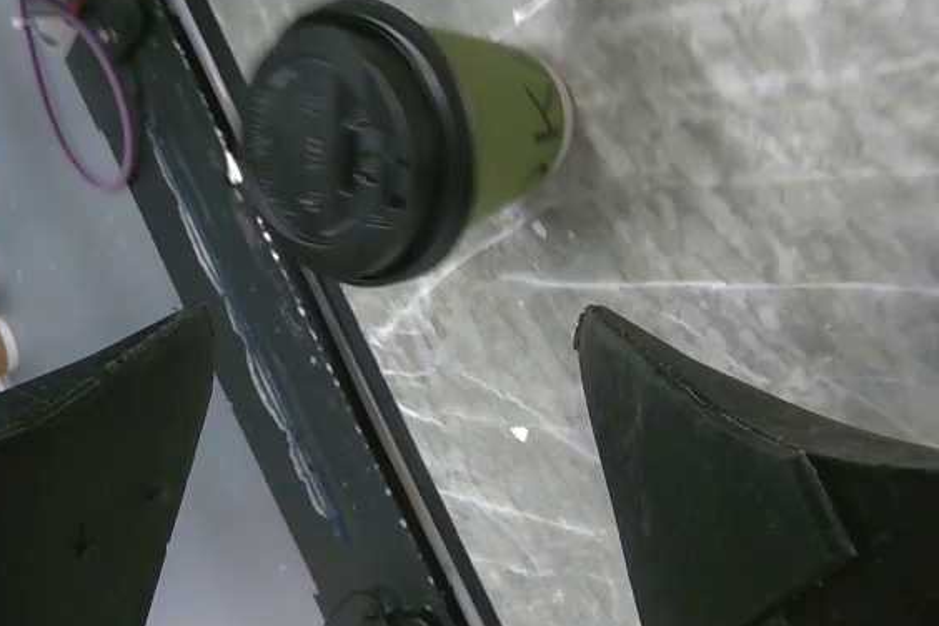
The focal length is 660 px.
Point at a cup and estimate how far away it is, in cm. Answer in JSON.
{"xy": [393, 130], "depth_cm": 17.7}
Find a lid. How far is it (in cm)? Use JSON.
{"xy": [337, 130], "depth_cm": 19.6}
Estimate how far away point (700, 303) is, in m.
0.260
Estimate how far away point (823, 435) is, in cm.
7.6
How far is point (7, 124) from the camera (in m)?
0.592
